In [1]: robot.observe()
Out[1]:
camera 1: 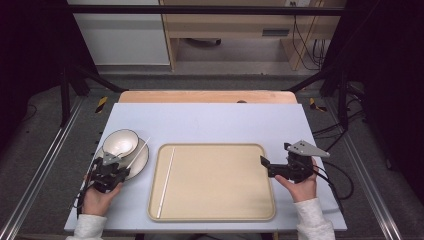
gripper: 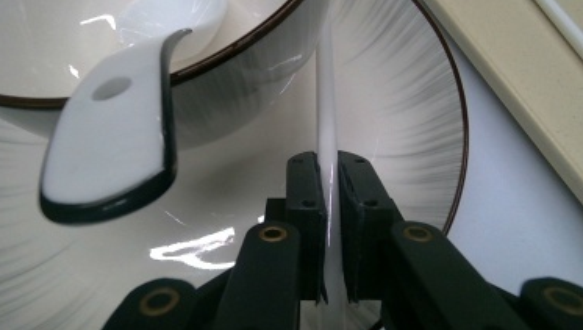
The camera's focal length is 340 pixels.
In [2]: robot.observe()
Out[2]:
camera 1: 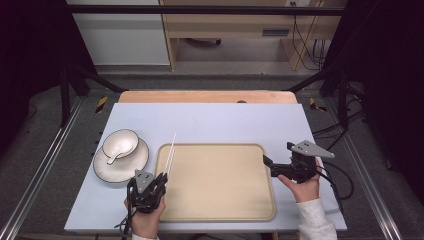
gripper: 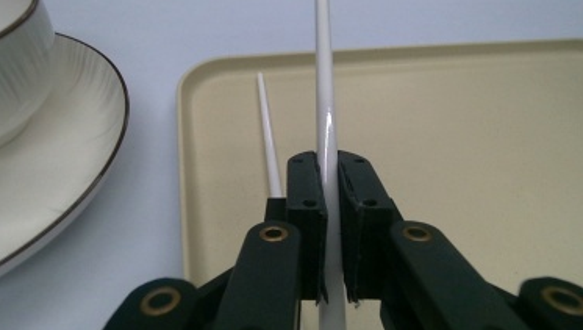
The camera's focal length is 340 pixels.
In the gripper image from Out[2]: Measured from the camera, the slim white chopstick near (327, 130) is 107 mm away.
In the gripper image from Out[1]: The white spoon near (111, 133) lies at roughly 46 mm from the camera.
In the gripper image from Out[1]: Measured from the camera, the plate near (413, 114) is 123 mm away.
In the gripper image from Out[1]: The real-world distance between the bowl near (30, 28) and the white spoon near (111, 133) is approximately 94 mm.
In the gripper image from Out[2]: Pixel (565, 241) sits 179 mm from the camera.
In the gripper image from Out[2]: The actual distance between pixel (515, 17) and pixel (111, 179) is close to 400 mm.
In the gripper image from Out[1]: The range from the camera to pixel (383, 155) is 125 mm.
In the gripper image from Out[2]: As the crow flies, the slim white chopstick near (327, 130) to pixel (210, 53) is 183 mm.
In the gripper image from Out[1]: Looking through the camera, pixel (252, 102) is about 86 mm away.
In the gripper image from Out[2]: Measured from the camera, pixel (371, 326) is 142 mm away.
